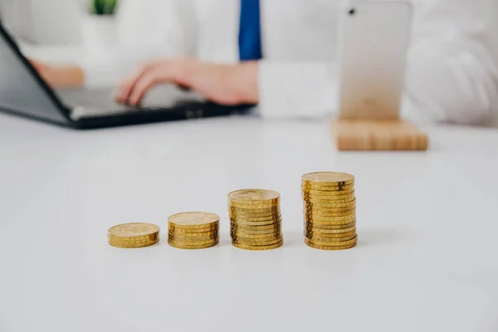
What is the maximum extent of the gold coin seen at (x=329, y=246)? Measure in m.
0.022
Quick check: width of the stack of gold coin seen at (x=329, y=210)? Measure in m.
0.024
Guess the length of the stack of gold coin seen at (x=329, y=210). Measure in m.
0.036
